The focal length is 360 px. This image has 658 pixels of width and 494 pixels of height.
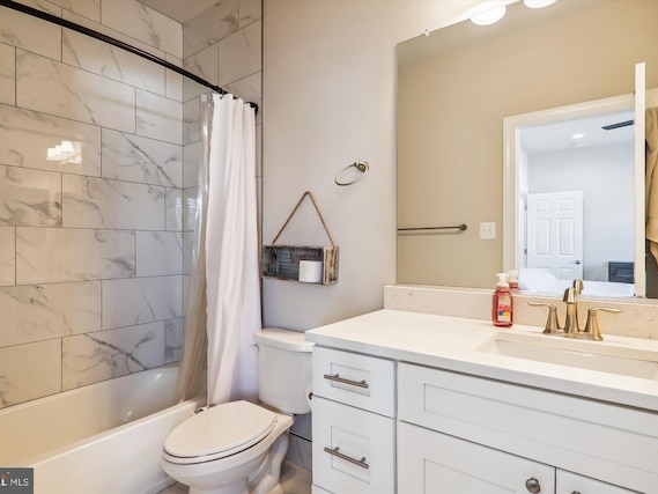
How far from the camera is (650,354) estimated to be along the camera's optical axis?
0.94 m

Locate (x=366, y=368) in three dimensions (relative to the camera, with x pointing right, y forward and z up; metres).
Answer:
(0.10, 1.01, -0.34)

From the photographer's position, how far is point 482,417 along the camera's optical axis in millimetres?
831

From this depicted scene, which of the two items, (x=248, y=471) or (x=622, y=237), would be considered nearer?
(x=622, y=237)

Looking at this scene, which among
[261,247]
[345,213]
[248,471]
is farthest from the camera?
[261,247]

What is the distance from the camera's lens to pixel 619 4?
1.15m

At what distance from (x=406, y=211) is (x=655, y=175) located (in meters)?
0.80

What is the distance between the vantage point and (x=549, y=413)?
2.48ft

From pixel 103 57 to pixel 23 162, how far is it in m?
0.77

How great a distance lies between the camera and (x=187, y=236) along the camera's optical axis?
2.46 metres

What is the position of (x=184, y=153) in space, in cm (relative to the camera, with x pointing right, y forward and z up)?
(-101, 248, 65)

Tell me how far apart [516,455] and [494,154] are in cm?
102

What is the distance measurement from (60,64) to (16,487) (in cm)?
196

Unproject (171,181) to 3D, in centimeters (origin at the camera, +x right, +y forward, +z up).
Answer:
(-107, 242, 45)

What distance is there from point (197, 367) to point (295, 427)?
60cm

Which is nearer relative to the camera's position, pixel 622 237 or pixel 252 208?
pixel 622 237

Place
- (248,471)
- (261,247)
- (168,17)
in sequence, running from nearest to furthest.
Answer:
(248,471), (261,247), (168,17)

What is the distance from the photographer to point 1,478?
4.18 feet

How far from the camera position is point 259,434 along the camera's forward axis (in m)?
1.35

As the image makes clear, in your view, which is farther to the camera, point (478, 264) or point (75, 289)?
point (75, 289)

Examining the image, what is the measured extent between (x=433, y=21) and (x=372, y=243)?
937 millimetres

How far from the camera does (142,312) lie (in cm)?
224

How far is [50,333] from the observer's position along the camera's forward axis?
1.84 meters
